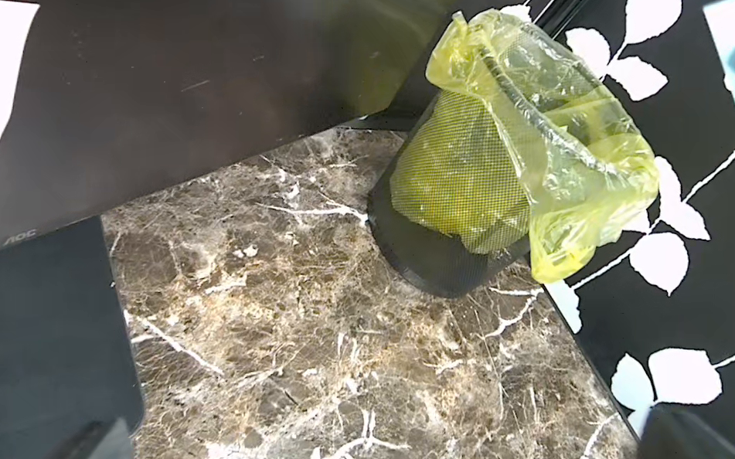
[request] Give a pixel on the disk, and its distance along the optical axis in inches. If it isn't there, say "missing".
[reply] missing
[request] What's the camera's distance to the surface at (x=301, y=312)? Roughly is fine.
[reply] around 22 inches
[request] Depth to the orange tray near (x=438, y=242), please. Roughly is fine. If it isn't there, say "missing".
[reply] missing
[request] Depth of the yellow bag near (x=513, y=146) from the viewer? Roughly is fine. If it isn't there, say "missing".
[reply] around 19 inches
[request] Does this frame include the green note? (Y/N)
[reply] N
